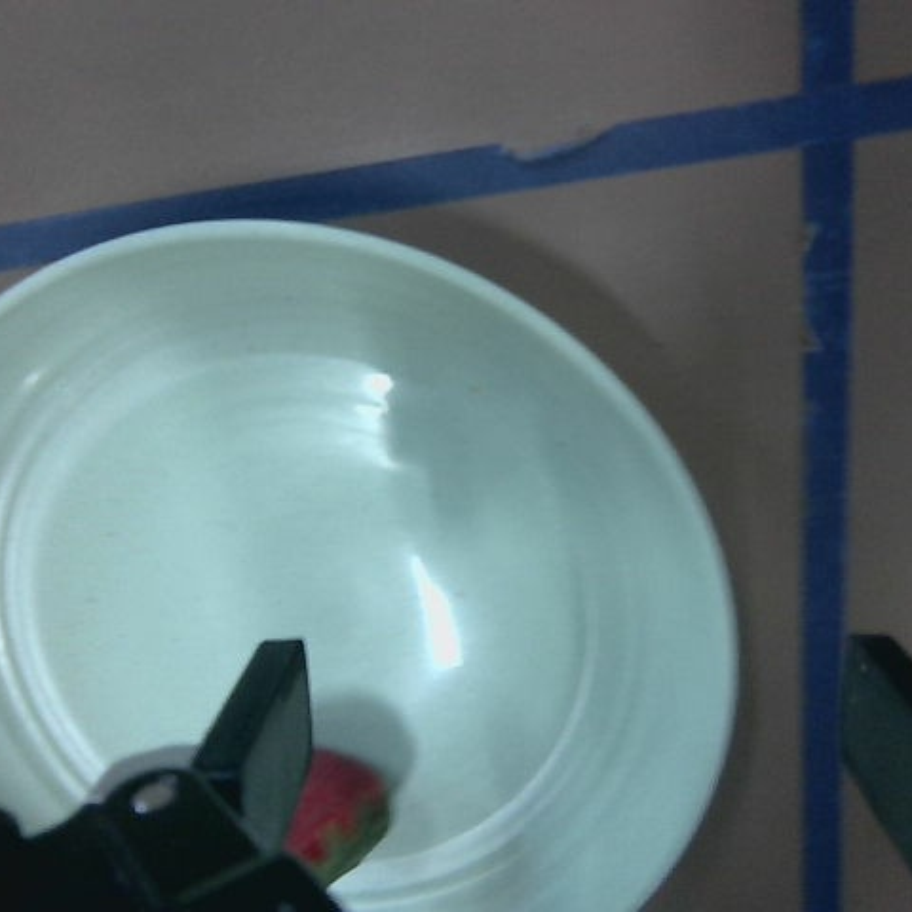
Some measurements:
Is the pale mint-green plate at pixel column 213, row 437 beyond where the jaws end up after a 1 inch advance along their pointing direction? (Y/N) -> Y.
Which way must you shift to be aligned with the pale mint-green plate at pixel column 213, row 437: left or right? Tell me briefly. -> Pretty sure it's left.
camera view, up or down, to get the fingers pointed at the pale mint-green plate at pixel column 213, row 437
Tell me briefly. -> Up.
